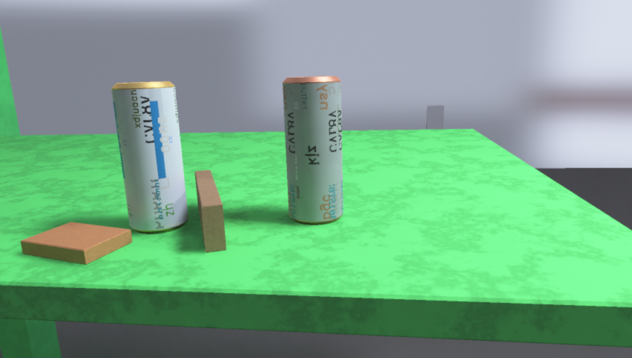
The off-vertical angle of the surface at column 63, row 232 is 90 deg.
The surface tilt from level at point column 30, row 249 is 90 deg.
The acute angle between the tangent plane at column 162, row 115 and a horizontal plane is 90 deg.
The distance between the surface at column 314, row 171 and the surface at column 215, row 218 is 9.8 centimetres.
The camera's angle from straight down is 76 deg.
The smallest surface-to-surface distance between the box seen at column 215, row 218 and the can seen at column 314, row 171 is 6.5 centimetres.
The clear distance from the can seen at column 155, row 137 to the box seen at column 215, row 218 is 1.1 centimetres.
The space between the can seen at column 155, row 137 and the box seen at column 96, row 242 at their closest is 1.7 centimetres.
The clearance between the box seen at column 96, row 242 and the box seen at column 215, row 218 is 5.9 centimetres.
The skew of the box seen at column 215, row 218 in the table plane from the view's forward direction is 16 deg.
